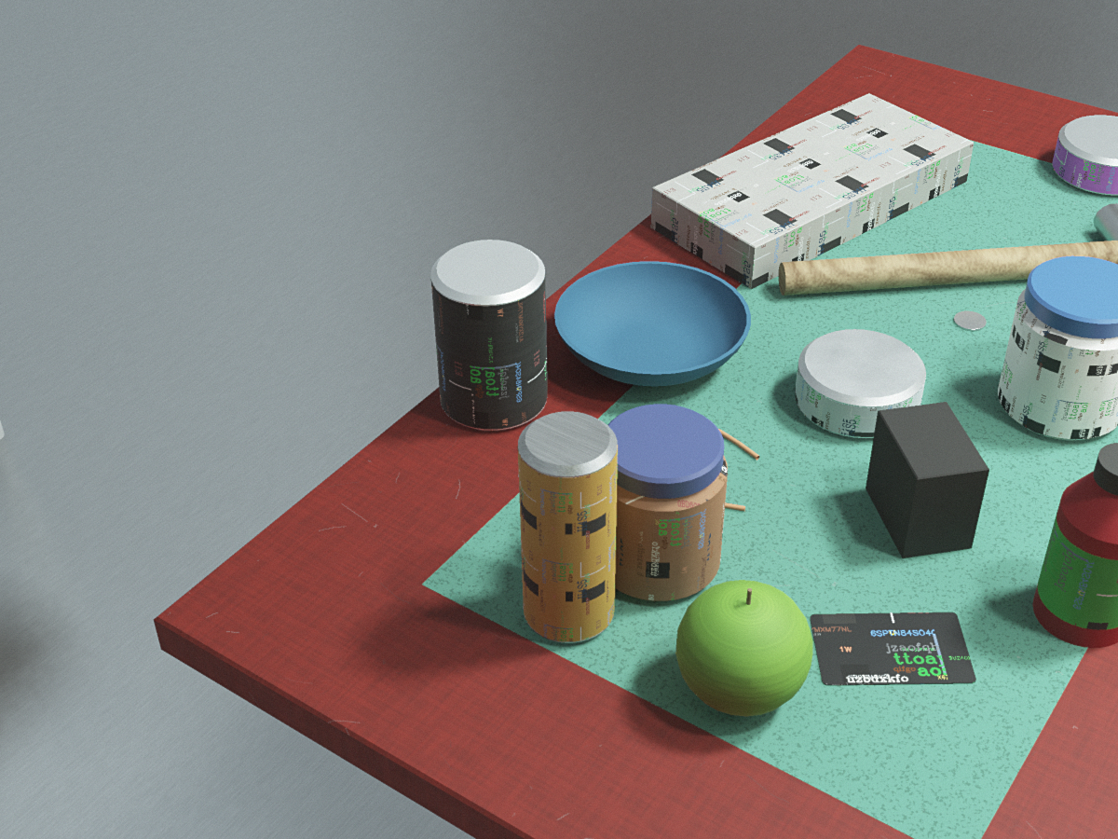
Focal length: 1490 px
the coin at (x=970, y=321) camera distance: 109.7 cm.
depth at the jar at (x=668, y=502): 83.0 cm.
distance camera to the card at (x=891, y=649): 85.0 cm.
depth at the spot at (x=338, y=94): 292.6 cm.
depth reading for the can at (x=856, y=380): 98.9 cm.
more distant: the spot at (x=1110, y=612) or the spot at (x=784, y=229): The spot at (x=784, y=229).
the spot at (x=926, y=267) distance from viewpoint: 111.9 cm.
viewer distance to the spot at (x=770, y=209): 115.3 cm.
